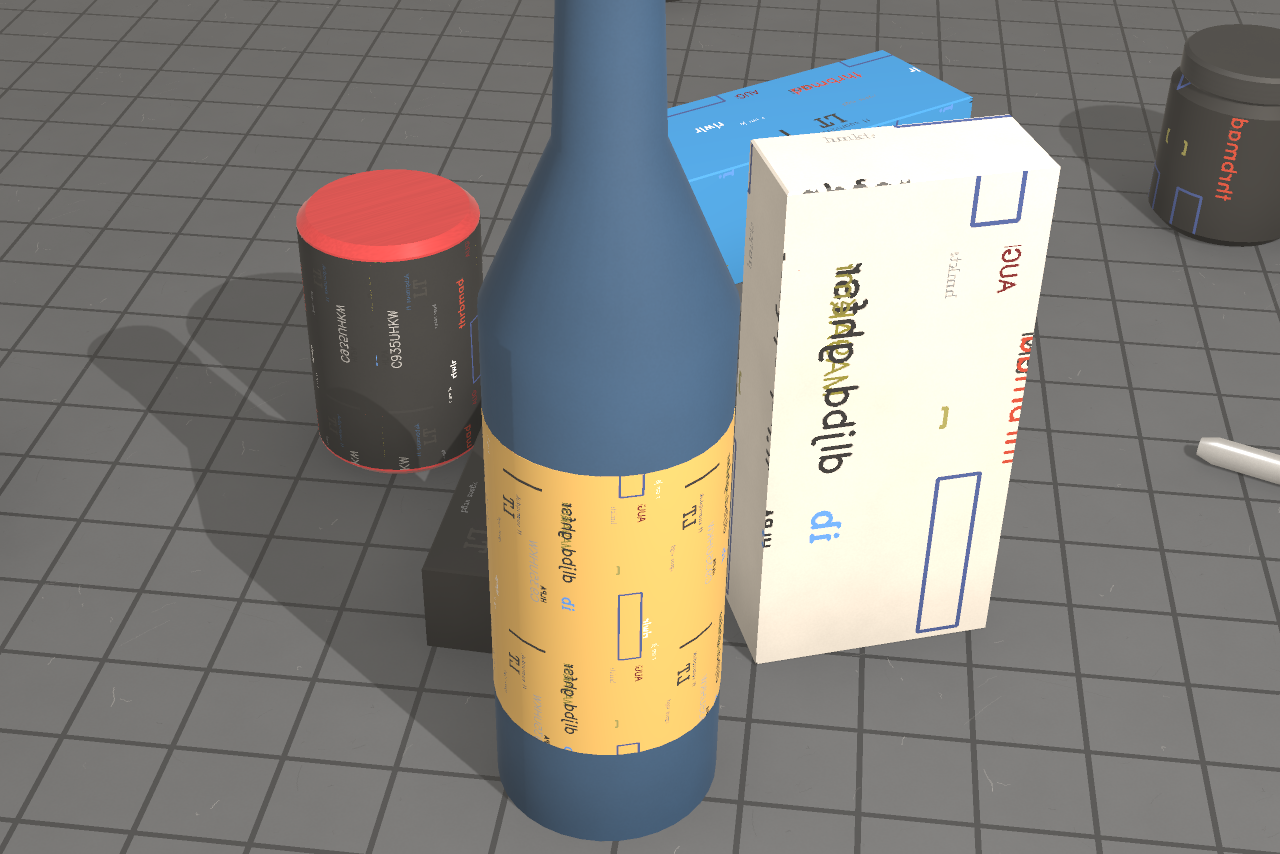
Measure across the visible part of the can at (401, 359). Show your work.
True size ≈ 12.6 cm
Endpoints: (383, 170), (413, 472)
Size in pixels = √((413 − 383)² + (472 − 170)²) = 303 px
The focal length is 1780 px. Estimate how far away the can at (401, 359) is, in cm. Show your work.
Depth = focal length × true size / size in pixels = 1780 × 12.6 / 303 = 74.0 cm
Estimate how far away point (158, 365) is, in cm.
82.4
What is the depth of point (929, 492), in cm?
63.4
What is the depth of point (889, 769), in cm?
62.0
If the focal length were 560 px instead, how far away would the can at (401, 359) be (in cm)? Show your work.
Depth = focal length × true size / size in pixels = 560 × 12.6 / 303 = 23.3 cm
